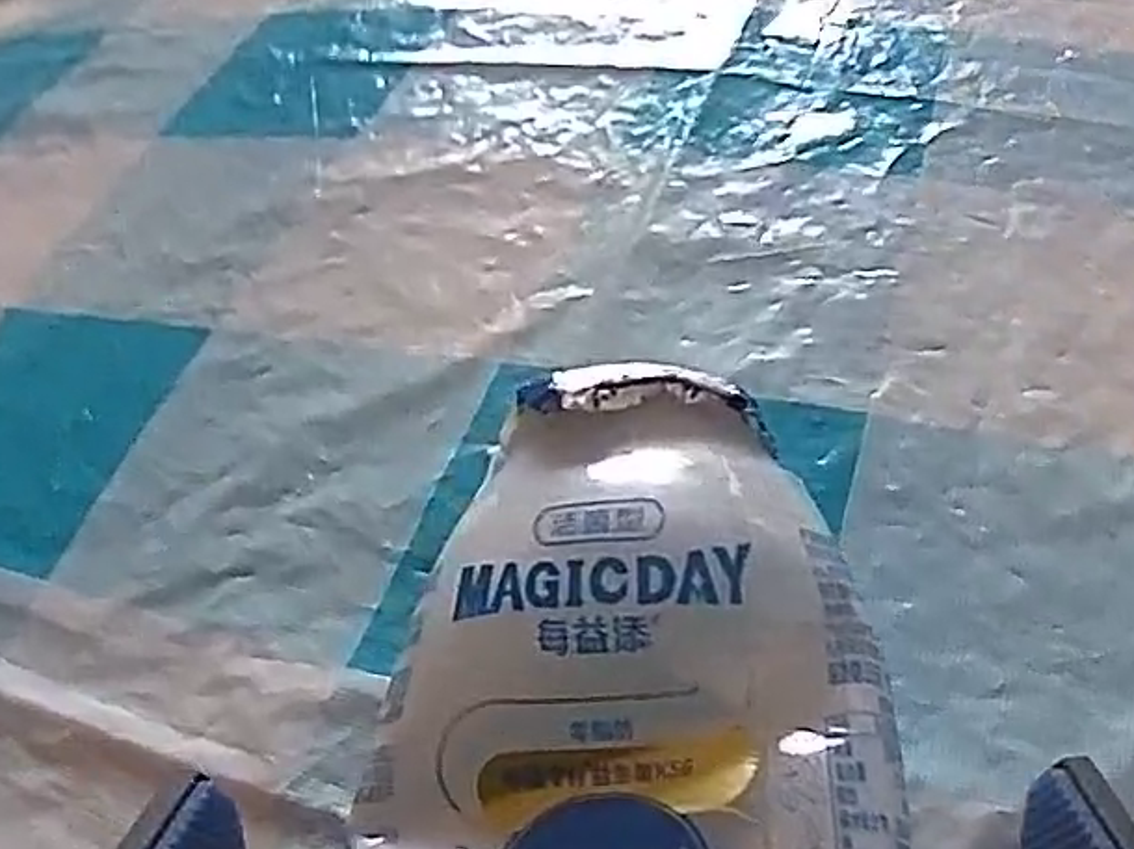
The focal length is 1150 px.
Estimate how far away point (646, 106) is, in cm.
21.7
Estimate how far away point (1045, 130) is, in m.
0.198
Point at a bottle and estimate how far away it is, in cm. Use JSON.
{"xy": [629, 814], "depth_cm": 9.2}
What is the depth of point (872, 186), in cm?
19.3
